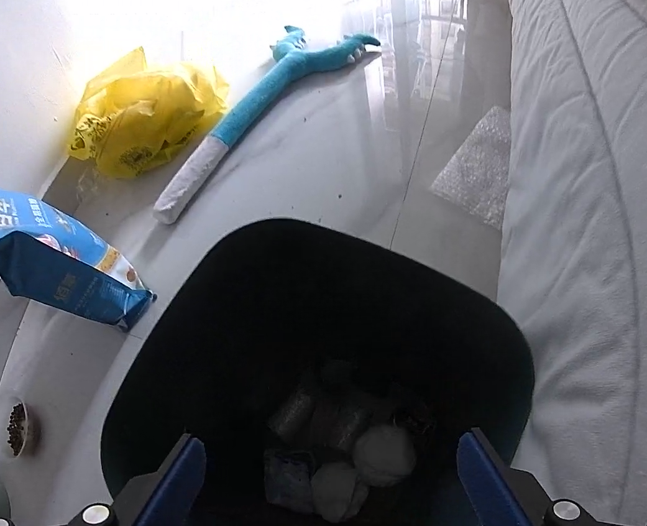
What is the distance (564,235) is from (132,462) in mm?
296

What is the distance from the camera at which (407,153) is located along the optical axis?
0.643 meters

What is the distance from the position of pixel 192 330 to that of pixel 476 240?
43.7 cm

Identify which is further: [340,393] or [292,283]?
[340,393]

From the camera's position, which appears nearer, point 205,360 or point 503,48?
point 205,360

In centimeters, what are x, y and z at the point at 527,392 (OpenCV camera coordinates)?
(10.8, 6.4, 17.1)

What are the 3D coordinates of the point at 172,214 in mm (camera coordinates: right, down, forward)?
(-264, -93, 636)

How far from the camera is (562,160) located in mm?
187

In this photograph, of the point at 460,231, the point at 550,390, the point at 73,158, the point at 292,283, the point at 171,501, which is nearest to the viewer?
the point at 171,501

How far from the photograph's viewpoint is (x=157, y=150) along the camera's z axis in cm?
70.8

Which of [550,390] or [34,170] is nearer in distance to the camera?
[550,390]

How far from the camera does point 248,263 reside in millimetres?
255

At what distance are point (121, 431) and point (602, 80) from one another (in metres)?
0.365

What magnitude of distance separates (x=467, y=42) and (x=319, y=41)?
376 millimetres

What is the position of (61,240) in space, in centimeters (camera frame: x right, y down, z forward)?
(-34.8, -4.5, 42.5)

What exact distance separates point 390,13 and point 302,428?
1.089 metres

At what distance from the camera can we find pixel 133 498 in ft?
0.233

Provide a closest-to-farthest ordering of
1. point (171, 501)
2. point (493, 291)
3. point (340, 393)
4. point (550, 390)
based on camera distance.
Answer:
point (171, 501)
point (550, 390)
point (340, 393)
point (493, 291)

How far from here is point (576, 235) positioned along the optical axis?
0.154 m

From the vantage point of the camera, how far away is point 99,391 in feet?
1.721

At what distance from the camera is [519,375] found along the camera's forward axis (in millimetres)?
179

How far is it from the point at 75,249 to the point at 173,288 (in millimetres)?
184

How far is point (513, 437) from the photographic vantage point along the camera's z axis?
16.5 cm
